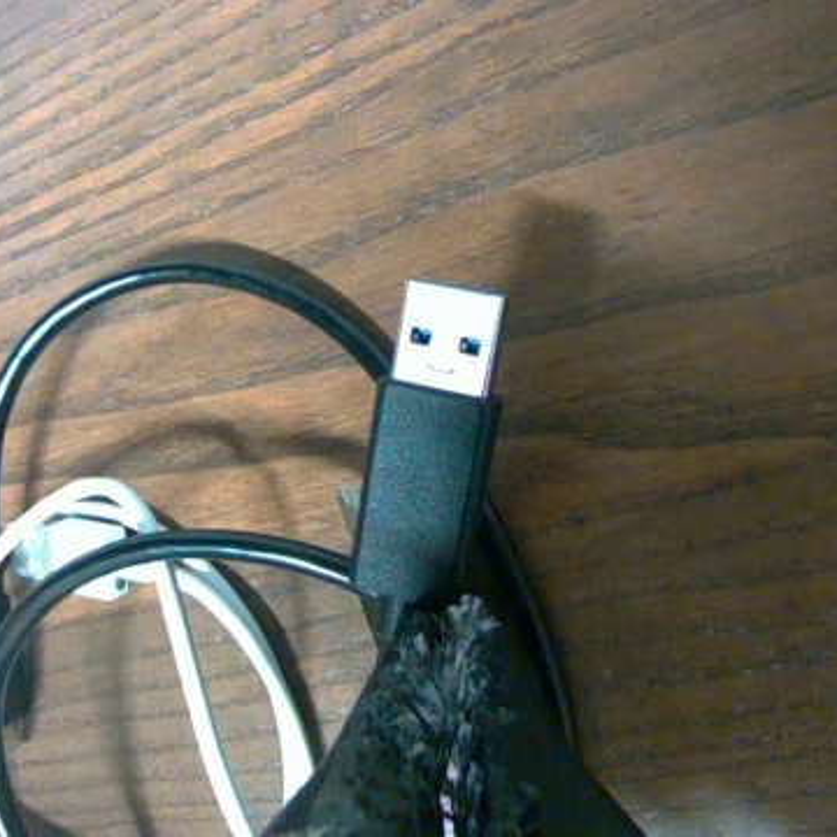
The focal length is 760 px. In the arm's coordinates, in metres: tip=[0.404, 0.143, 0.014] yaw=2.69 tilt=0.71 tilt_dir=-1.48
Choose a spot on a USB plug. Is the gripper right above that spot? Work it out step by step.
USB plug: pixel (438, 410)
Where the gripper would land: (485, 666)
Error right in the image ≈ 0.007 m (measured parallel to the ground, though from here the point appears left of the landing spot)
Error up in the image ≈ 0.034 m
Image right, in the arm's axes = (cos(yaw), sin(yaw)) = (cos(2.69), sin(2.69)) = (-0.900, 0.436)
Image up, in the arm's axes = (-sin(yaw), cos(yaw)) = (-0.436, -0.900)
Move = error right × image right + error up × image up = 0.007 × (-0.900, 0.436) + 0.034 × (-0.436, -0.900) = (-0.021, -0.028) m
Target = tip + move = (0.404, 0.143) + (-0.021, -0.028) = (0.383, 0.115) m
Distance to move = √((-0.021)² + (-0.028)²) = 0.035 m
Lined up (within 0.02 m)? 0.035 ≥ 0.02, so no
